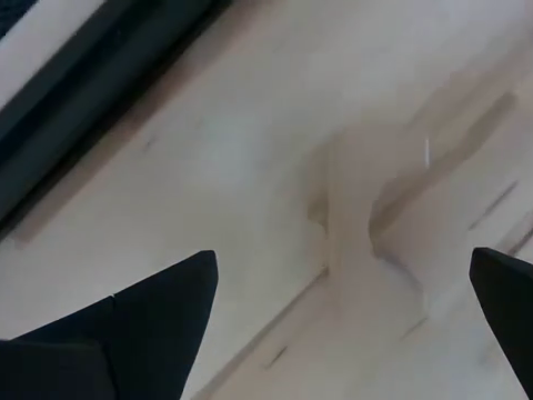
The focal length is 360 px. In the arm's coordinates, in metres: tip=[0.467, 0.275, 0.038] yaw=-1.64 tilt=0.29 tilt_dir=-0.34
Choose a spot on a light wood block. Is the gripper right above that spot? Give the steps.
Light wood block: pixel (349, 227)
Spot straight below the gripper: (331, 246)
Offset right in the image ≈ 0.007 m
Offset up in the image ≈ 0.008 m
Image right, in the arm's axes = (cos(yaw), sin(yaw)) = (cos(-1.64), sin(-1.64)) = (-0.069, -0.998)
Image up, in the arm's axes = (-sin(yaw), cos(yaw)) = (0.998, -0.069)
Move = offset right · image right + offset up · image up = 0.007 · (-0.069, -0.998) + 0.008 · (0.998, -0.069) = (0.008, -0.008) m
Target = tip + move = (0.467, 0.275) + (0.008, -0.008) = (0.475, 0.267) m
Length of the move = √(0.008² + (-0.008)²) = 0.011 m
Lined up (within 0.02 m)? 0.011 < 0.02, so yes
